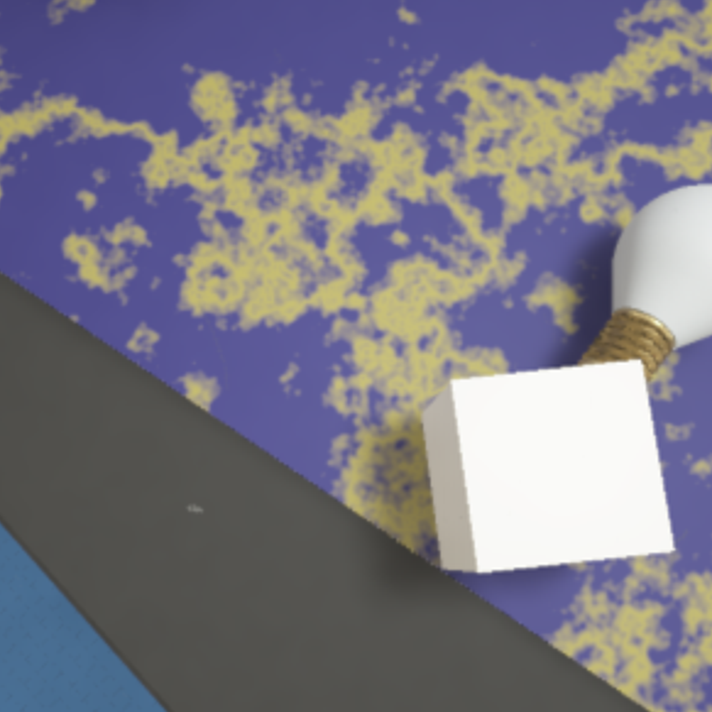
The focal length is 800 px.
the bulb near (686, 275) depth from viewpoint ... 19.9 cm
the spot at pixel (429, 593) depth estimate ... 21.0 cm
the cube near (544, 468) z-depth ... 17.6 cm
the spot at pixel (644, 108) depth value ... 24.6 cm
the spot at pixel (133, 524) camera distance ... 20.8 cm
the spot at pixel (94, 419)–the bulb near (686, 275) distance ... 15.3 cm
